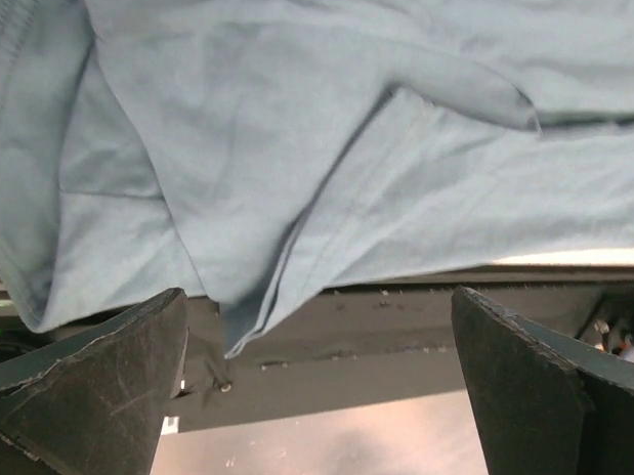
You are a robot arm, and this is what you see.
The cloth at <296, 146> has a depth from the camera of 23.1 centimeters.
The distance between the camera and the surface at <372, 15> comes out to 20.6 centimeters.
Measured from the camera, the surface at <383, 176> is 25.1 centimeters away.
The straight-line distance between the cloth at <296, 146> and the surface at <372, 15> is 7.1 centimeters.
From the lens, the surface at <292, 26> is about 19.6 centimeters away.
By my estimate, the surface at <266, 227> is 25.2 centimeters from the camera.
